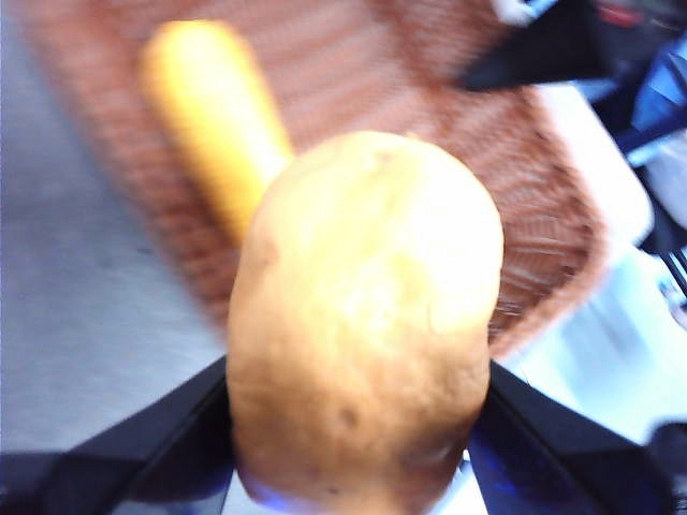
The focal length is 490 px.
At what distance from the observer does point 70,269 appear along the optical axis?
0.31 m

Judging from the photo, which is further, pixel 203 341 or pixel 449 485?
pixel 203 341

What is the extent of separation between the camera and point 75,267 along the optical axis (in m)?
0.31

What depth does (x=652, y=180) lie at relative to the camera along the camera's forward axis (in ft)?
3.35

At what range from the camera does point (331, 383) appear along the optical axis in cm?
9.6

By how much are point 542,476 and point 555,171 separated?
0.823 ft

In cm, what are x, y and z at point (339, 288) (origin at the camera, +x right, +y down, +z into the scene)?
(-0.2, 0.6, 9.3)

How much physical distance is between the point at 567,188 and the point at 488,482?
0.23m

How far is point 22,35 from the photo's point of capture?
0.34 metres

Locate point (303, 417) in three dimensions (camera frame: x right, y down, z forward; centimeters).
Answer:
(-1.0, 3.3, 10.1)

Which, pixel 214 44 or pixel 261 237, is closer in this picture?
pixel 261 237

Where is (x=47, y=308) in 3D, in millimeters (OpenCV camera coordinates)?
(-185, 31, 298)

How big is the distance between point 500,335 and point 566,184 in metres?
0.11

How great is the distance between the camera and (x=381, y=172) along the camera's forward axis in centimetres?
9.7

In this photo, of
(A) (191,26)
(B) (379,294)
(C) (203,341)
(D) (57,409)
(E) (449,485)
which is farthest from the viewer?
(C) (203,341)

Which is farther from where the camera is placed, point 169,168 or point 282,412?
point 169,168

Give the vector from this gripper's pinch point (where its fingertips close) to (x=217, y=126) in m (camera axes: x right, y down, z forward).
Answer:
(-0.066, -0.093, 0.110)

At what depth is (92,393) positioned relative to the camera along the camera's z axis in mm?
294

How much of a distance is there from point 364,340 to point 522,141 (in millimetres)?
268

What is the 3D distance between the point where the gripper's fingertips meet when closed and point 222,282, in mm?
173

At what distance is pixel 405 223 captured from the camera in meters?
0.09

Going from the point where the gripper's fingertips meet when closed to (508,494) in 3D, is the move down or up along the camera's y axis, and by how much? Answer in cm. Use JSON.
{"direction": "down", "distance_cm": 3.0}

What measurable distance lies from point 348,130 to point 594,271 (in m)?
0.18

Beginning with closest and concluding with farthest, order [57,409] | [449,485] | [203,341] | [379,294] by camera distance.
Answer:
[379,294] < [449,485] < [57,409] < [203,341]

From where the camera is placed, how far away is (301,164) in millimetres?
104

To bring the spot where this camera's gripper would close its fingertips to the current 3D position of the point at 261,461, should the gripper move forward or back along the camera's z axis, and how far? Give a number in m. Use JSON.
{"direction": "back", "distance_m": 0.020}

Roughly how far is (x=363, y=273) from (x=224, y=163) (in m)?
0.18
